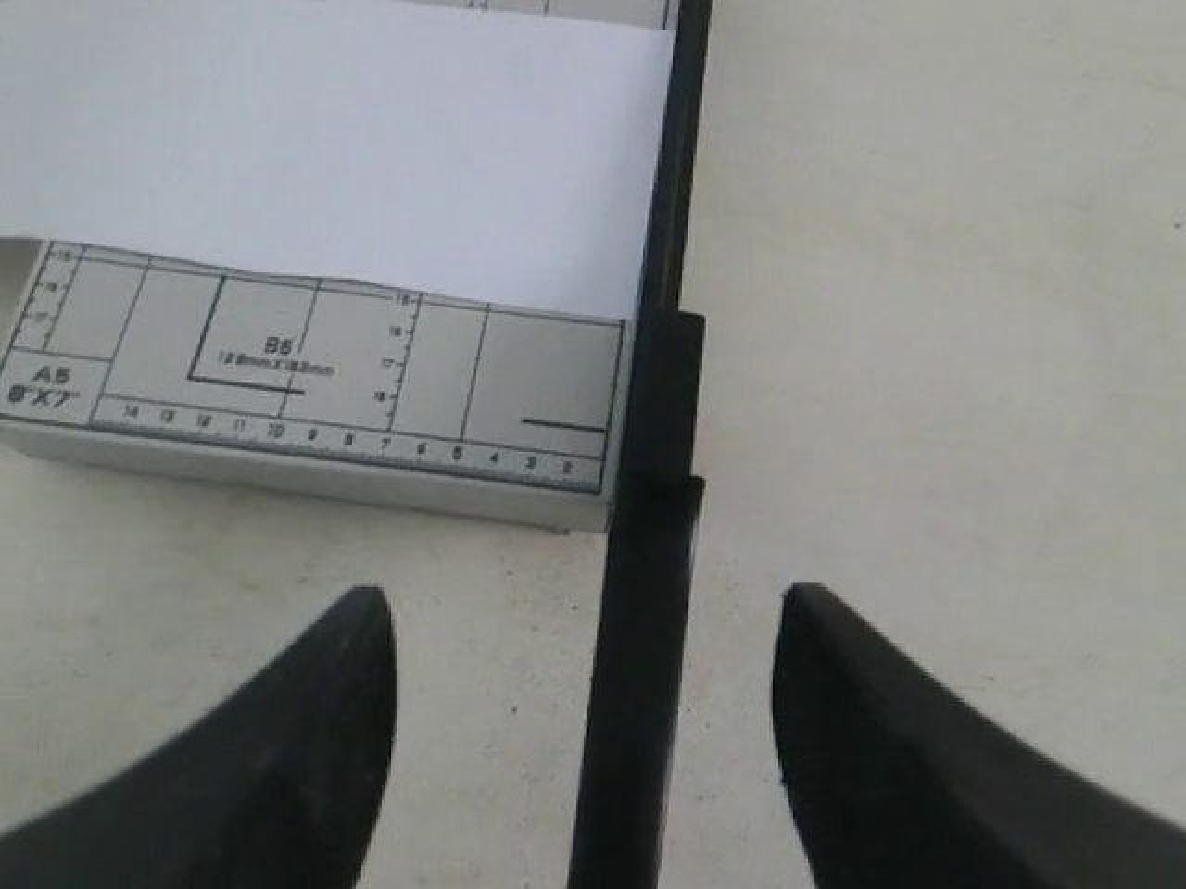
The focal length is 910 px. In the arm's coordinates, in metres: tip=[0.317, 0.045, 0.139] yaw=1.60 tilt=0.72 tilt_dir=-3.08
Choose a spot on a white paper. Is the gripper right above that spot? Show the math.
White paper: at (336, 156)
Going straight down, the gripper lands at: (593, 704)
Offset right in the picture ≈ -0.080 m
Offset up in the picture ≈ 0.159 m
Picture right, in the arm's axes = (cos(yaw), sin(yaw)) = (cos(1.60), sin(1.60)) = (-0.029, 1.000)
Picture up, in the arm's axes = (-sin(yaw), cos(yaw)) = (-1.000, -0.029)
Move = offset right * picture right + offset up * picture up = -0.080 * (-0.029, 1.000) + 0.159 * (-1.000, -0.029) = (-0.157, -0.085) m
Goal = tip + move = (0.317, 0.045) + (-0.157, -0.085) = (0.160, -0.040) m
Length of the move = sqrt((-0.157)^2 + (-0.085)^2) = 0.179 m
Lined up (within 0.02 m)? 0.179 >= 0.02, so no
